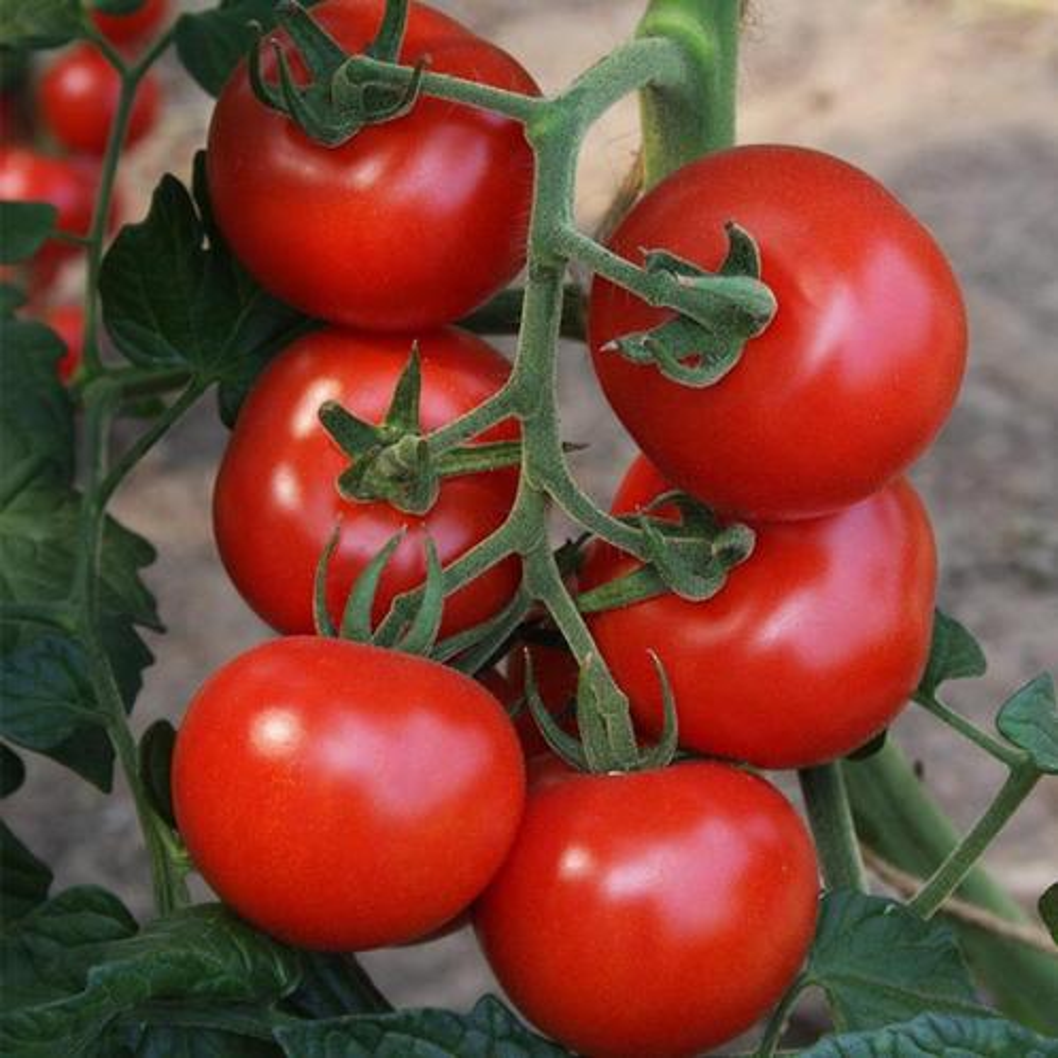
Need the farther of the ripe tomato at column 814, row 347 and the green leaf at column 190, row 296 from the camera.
green leaf
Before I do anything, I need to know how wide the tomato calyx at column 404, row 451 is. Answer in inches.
1.4
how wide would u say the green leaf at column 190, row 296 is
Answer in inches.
1.6
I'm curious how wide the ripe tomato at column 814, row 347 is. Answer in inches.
2.5
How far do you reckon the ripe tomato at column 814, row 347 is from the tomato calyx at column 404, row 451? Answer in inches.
3.0
